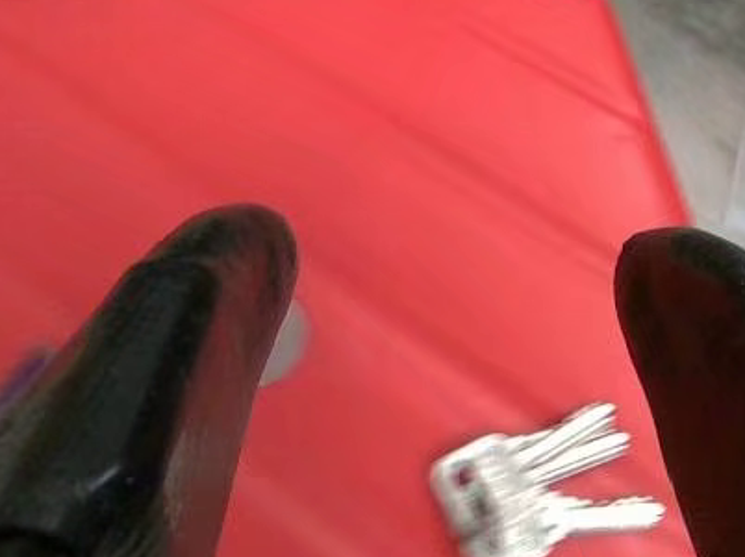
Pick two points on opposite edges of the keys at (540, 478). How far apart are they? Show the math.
Real span ≈ 2.6 cm
Edge pixels: (527, 434), (559, 540)
Apparent span = √((559 - 527)² + (540 - 434)²) = 111 px
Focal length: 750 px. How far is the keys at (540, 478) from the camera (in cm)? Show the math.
Distance = focal length × real span / apparent span = 750 × 2.6 / 111 = 17.6 cm
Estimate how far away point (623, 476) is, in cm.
19.3
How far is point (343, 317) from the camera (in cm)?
21.0
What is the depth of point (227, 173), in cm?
23.0
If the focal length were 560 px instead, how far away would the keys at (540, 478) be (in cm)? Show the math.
Distance = focal length × real span / apparent span = 560 × 2.6 / 111 = 13.1 cm
